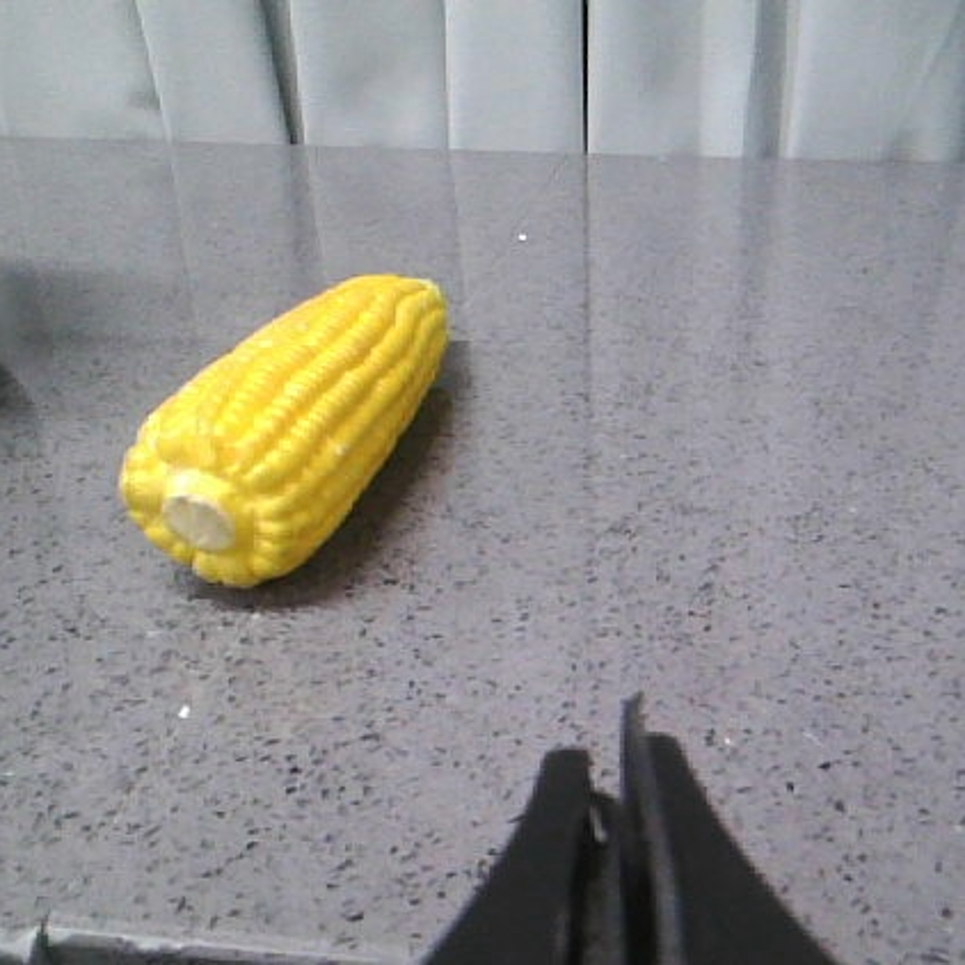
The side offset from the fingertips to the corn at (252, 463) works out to 83mm to the left.
